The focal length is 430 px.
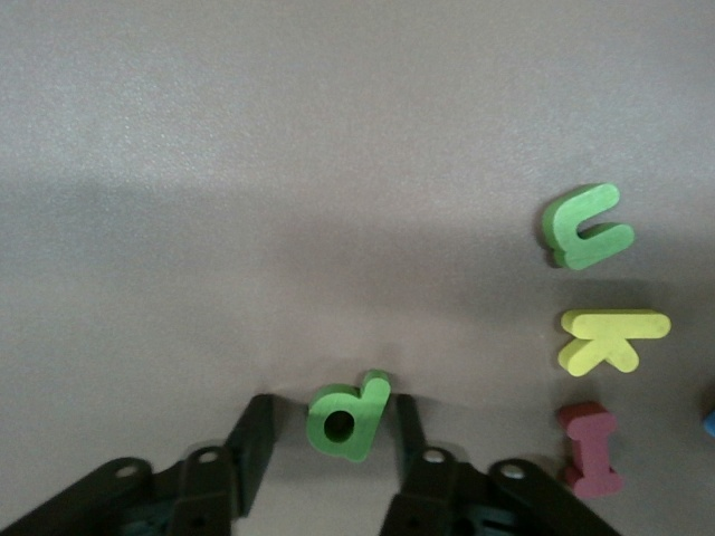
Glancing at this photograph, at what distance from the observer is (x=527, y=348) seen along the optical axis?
153mm

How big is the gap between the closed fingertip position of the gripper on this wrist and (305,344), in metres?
0.040

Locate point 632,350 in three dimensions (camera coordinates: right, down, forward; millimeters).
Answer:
(92, 26, 146)

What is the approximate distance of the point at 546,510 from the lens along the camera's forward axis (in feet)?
0.307

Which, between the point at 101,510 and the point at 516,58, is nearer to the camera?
the point at 101,510

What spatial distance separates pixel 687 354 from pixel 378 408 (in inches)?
4.46

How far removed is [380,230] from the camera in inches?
5.74

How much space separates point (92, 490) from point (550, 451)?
0.147m

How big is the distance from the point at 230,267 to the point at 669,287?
0.501 ft

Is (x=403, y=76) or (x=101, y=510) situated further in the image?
(x=403, y=76)

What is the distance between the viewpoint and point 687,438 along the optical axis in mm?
160

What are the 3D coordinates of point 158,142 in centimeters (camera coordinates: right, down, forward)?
(-6.6, -4.2, 14.0)

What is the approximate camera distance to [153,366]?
0.499ft

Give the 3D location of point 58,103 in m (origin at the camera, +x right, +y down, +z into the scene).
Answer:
(-0.097, -0.054, 0.138)

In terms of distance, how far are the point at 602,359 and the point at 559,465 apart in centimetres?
4.6

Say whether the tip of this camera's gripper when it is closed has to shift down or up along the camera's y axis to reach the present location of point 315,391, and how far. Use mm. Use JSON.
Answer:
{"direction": "up", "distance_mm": 20}

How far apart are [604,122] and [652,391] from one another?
98mm

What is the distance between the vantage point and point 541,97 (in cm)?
13.9

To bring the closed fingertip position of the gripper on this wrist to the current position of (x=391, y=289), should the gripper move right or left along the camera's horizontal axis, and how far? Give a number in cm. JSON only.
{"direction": "right", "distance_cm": 2.1}

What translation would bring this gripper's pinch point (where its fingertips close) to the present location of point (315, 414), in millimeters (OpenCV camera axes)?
(-5, -13, -16)

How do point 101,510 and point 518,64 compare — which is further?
point 518,64

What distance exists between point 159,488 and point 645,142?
0.179 meters

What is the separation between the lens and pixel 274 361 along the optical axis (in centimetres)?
15.3

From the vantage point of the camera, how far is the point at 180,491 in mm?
97

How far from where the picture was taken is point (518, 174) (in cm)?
14.3
